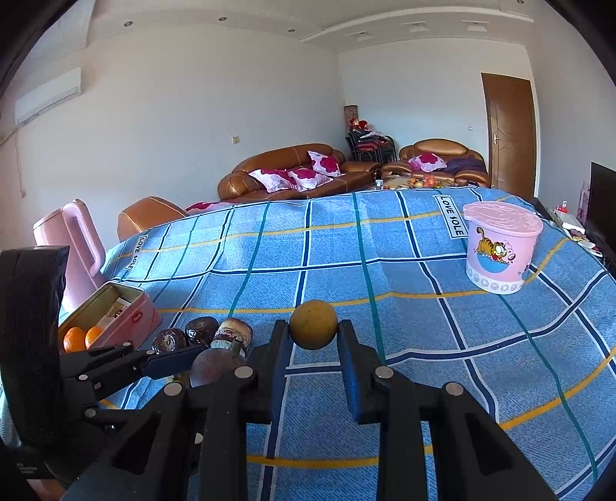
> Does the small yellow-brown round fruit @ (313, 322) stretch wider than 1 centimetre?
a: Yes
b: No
a
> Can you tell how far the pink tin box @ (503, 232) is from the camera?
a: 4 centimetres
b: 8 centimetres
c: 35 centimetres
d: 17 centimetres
d
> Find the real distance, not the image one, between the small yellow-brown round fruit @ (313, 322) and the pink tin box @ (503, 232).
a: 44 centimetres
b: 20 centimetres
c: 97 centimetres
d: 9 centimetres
b
